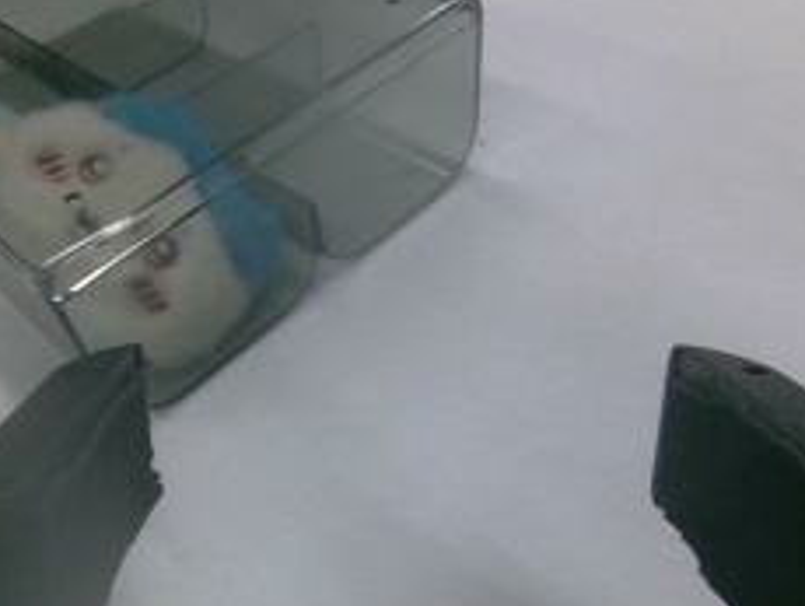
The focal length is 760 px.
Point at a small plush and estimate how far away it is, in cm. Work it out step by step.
Position in the image: (85, 159)
Edge pixels: (41, 109), (227, 332)
Size in pixels = sqrt((227 - 41)^2 + (332 - 109)^2) = 290 px
Physical size ≈ 6.5 cm
Distance from the camera = focal length * physical size / size in pixels = 760 * 6.5 / 290 = 17.0 cm
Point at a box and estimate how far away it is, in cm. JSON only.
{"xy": [162, 103], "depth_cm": 17.6}
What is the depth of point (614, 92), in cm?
22.6
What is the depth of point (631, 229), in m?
0.189
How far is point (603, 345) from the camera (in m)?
0.168
